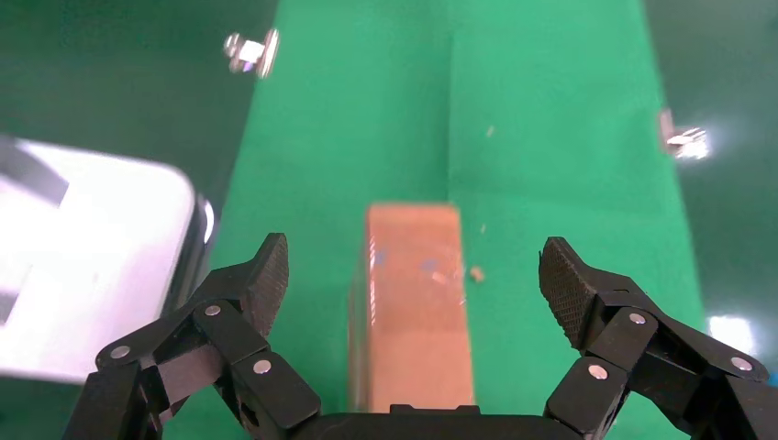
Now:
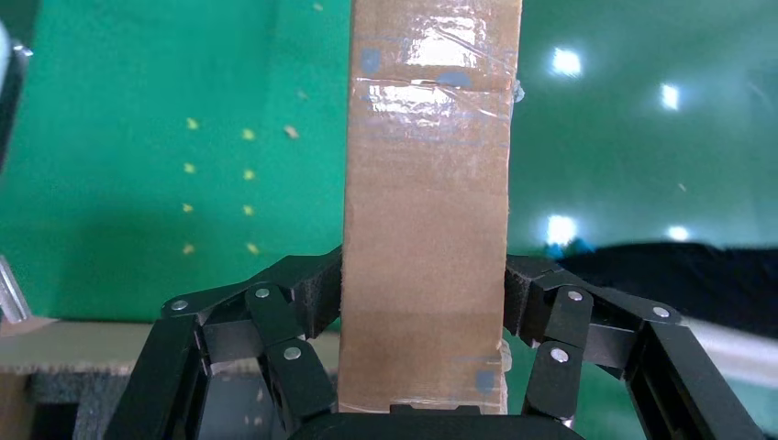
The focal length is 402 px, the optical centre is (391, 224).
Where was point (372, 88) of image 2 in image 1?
moved
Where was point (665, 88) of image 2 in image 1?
out of view
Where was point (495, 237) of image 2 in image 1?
moved
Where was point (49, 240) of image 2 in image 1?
[213, 421]
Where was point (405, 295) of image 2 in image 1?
out of view
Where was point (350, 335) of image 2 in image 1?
moved
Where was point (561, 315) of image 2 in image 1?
on the gripper
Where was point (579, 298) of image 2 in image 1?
on the gripper
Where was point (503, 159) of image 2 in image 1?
moved
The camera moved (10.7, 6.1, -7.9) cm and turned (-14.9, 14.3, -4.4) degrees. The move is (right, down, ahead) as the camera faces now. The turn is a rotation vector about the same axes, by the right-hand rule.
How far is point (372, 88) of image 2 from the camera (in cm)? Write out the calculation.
Match in image 1: it moved, so can't triangulate
Depth ≈ 12.2 cm
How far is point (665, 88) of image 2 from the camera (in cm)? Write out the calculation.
Match in image 1: out of view, so can't triangulate
Depth ≈ 80.4 cm
